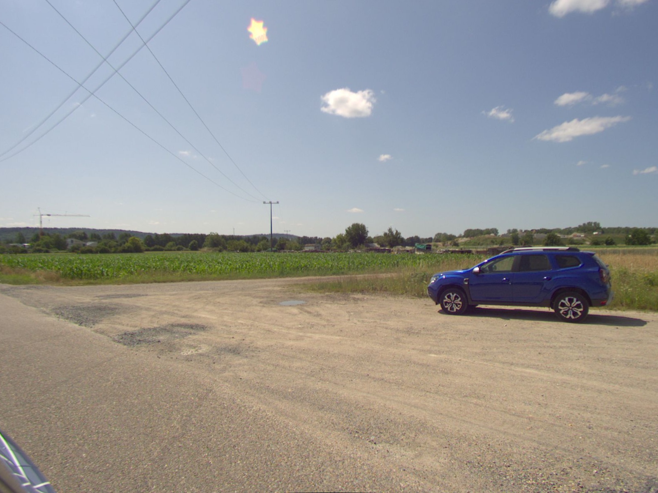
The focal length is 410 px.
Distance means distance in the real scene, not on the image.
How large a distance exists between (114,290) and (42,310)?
565 cm

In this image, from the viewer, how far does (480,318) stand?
10.2m

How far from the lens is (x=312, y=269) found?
25933 millimetres

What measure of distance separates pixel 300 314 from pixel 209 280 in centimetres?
1140

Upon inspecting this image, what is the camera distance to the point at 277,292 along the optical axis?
661 inches

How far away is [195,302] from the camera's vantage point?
13663 millimetres

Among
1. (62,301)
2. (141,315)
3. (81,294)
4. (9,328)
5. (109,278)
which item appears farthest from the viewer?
(109,278)

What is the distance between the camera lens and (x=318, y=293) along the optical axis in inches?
636

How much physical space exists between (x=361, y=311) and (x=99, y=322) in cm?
653

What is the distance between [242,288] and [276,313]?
301 inches

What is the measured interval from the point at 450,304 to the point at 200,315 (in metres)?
6.61

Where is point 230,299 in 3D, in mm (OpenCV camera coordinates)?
(-3438, 1783, 14314)

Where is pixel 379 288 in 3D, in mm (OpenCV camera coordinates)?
(1985, 1598, 16070)

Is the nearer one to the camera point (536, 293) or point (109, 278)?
point (536, 293)

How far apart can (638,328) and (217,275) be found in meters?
19.0

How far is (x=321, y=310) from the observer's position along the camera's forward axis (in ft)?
38.4

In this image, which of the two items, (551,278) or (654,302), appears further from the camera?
(654,302)

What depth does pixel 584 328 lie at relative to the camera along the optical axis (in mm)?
8295

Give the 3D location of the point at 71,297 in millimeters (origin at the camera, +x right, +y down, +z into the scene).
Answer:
(-9451, 1823, 15169)

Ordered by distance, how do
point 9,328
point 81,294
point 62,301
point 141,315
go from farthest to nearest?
point 81,294, point 62,301, point 141,315, point 9,328

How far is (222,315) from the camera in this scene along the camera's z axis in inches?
425

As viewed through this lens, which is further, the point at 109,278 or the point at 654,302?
the point at 109,278

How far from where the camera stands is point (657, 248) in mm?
63139
